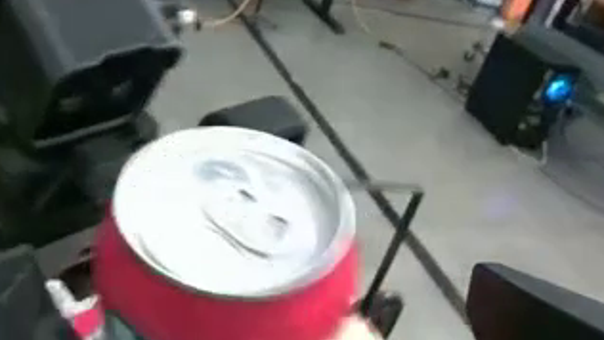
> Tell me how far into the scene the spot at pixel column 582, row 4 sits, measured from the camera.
3.53 metres
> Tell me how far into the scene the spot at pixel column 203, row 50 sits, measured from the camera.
3.52 metres
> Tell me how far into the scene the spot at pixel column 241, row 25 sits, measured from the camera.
4.10 metres
